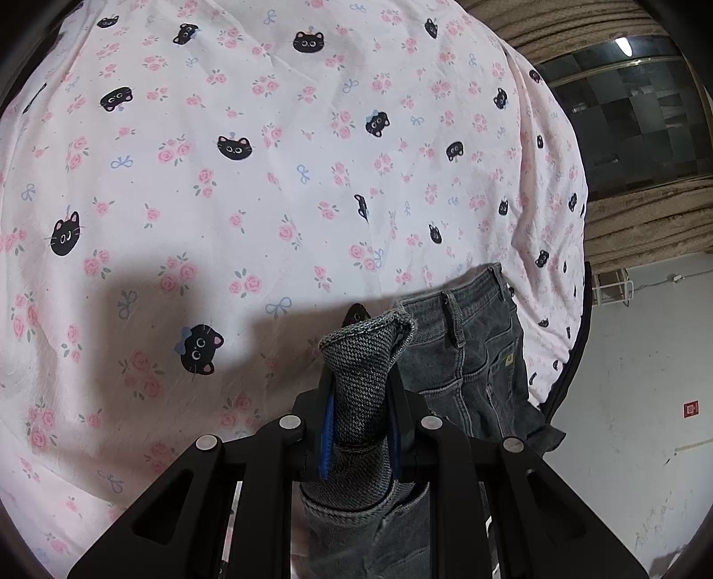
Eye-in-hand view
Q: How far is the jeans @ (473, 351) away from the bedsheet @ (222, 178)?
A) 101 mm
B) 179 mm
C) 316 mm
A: C)
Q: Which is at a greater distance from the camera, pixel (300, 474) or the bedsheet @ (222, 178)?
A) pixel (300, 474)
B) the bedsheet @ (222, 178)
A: B)
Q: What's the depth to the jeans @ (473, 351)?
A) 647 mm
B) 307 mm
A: B)
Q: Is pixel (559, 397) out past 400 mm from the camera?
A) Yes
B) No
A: A)
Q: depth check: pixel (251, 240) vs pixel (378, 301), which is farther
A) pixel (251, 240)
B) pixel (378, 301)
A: B)
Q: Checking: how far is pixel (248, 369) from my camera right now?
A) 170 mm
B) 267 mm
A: A)
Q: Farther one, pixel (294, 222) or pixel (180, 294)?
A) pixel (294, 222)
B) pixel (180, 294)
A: A)
